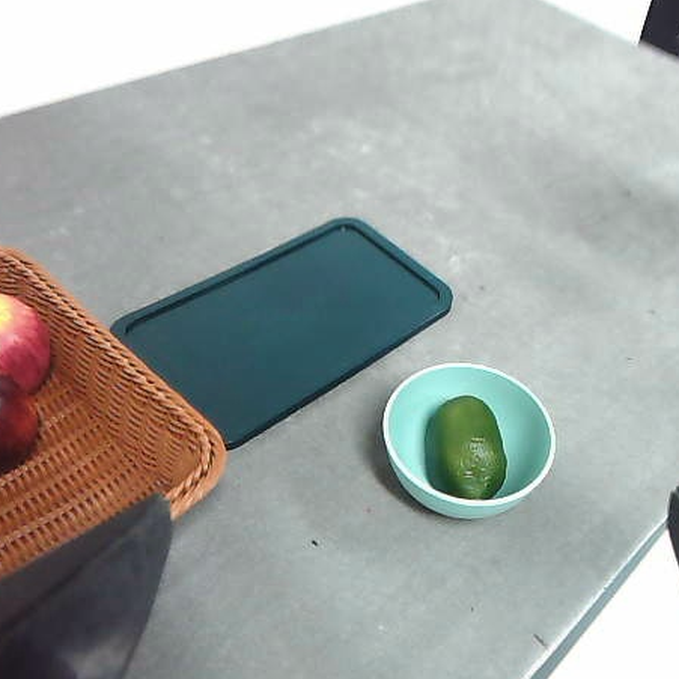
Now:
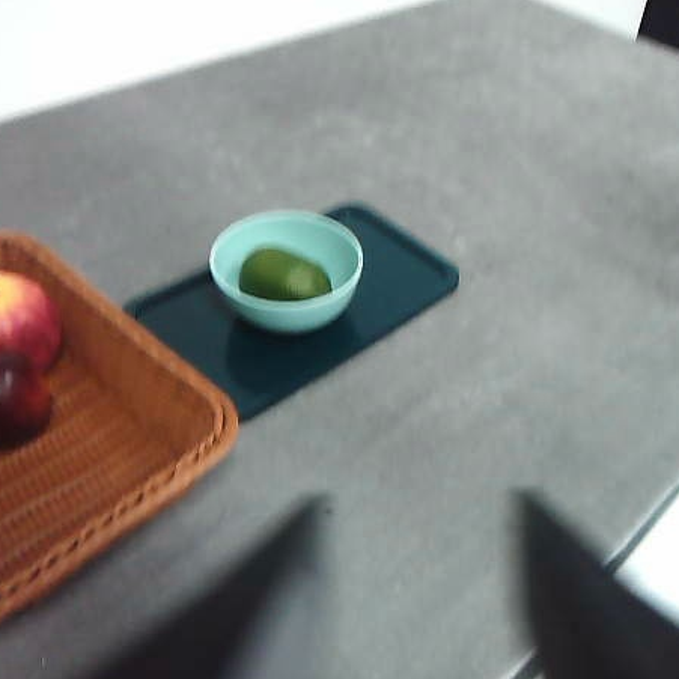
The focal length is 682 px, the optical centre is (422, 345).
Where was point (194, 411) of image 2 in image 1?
[182, 442]
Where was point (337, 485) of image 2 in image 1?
[325, 517]
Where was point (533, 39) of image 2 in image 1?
[535, 44]
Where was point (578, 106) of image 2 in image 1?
[579, 117]
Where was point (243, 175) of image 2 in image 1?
[237, 184]
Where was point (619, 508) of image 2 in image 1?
[604, 545]
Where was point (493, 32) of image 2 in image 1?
[495, 34]
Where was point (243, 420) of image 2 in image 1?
[231, 448]
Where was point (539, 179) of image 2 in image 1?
[536, 195]
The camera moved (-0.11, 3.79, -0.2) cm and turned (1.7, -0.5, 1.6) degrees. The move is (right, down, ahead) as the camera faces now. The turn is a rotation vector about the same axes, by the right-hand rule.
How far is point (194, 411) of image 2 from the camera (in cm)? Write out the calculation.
Match in image 1: (182, 442)
Lens distortion: small
Without the rotation = (182, 442) rotated by (-1.7, 0.5, -1.6) degrees = (191, 469)
Disparity in y = 469 - 411 = 58 px
Pixels from centre = 469 - 345 = 124 px
Depth = (focal length × move down - pixels from centre × move ahead) / disparity = (682 × 3.79 - 124 × (-0.2)) / 58 = (2584.78 - (-24.8)) / 58 = 2609.58 / 58 = 45.0 cm
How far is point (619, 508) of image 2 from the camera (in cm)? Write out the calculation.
Match in image 1: (604, 545)
Lens distortion: small
Without the rotation = (604, 545) rotated by (-1.7, 0.5, -1.6) degrees = (618, 562)
Disparity in y = 562 - 508 = 54 px
Pixels from centre = 562 - 345 = 217 px
Depth = (focal length × move down - pixels from centre × move ahead) / disparity = (682 × 3.79 - 217 × (-0.2)) / 54 = (2584.78 - (-43.4)) / 54 = 2628.18 / 54 = 48.7 cm
